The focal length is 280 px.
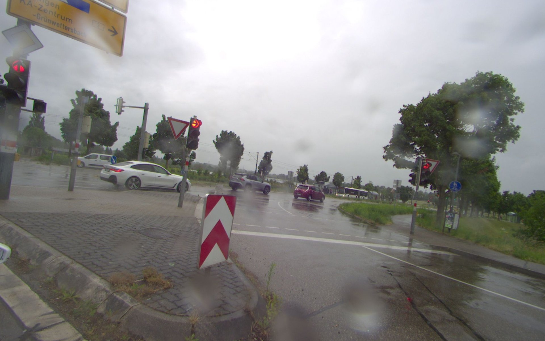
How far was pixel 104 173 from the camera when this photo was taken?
13.1 metres

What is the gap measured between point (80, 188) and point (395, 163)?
20345 millimetres

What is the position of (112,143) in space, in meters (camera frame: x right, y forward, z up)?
(-22.40, 38.84, 4.59)

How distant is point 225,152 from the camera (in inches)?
1987

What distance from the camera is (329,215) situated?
1749 centimetres

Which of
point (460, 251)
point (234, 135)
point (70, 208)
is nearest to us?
point (70, 208)

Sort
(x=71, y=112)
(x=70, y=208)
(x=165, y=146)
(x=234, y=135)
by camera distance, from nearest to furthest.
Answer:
1. (x=70, y=208)
2. (x=71, y=112)
3. (x=165, y=146)
4. (x=234, y=135)

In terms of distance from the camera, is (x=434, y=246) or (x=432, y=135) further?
(x=432, y=135)

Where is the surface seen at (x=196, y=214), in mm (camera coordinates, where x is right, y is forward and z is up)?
(-2703, 9736, -1201)

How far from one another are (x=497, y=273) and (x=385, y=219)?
9873 mm

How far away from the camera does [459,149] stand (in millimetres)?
19908

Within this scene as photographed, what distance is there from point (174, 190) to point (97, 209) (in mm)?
8112

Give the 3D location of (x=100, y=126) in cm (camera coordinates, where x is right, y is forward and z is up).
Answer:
(-2267, 3657, 655)

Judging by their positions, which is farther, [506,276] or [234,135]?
[234,135]

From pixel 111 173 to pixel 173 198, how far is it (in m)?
3.38

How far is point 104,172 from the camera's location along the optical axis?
13.1 m

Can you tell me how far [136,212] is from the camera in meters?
8.13

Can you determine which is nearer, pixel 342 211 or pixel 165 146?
pixel 342 211

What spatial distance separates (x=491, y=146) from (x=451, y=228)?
17.2ft

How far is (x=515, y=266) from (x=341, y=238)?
17.4ft

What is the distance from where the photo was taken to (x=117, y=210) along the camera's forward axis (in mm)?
7971

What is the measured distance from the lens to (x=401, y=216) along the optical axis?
24906mm

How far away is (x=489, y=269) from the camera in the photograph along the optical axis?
26.5ft
